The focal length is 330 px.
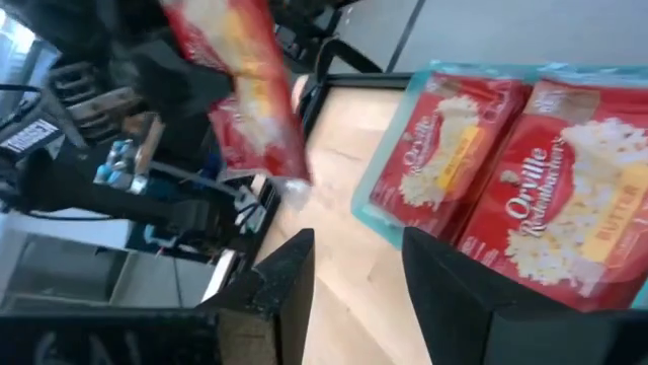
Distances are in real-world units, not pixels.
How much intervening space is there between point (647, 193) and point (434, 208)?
14.4cm

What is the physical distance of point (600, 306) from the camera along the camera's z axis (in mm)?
186

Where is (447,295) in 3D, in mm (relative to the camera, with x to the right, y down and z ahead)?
(28, 25, 74)

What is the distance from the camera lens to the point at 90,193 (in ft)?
1.70

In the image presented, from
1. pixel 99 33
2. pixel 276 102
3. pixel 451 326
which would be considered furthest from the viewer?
pixel 99 33

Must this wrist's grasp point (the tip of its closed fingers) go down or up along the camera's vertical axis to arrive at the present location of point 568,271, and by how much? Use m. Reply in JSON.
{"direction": "down", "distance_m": 0.036}

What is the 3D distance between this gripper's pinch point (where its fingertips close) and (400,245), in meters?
0.21

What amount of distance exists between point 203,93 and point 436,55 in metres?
1.70

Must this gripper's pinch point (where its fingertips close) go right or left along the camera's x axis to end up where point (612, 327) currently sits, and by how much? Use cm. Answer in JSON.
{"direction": "right", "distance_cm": 2.1}

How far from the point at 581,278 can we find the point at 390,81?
353 mm

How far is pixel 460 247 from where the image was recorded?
0.871 ft

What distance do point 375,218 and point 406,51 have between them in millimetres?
1787

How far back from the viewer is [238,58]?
205 millimetres

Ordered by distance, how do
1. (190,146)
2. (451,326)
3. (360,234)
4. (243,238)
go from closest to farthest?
(451,326)
(360,234)
(243,238)
(190,146)

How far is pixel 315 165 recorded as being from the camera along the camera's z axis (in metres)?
0.60

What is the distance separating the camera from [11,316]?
0.113 feet

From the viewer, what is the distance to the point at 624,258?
18.6cm

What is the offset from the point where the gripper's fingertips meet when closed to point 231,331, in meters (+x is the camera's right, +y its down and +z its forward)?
(-0.021, -0.002, -0.072)

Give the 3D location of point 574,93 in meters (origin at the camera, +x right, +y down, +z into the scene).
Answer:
(0.177, -0.065, 0.230)

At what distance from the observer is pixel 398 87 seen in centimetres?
46.7

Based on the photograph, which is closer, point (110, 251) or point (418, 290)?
point (418, 290)

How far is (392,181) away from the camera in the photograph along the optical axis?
349 mm

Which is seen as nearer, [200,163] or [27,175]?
[27,175]

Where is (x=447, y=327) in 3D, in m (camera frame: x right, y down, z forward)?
(0.028, 0.033, 0.074)

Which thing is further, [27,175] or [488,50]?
[488,50]

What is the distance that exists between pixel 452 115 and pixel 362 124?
0.22 m

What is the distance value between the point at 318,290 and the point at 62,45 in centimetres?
40.1
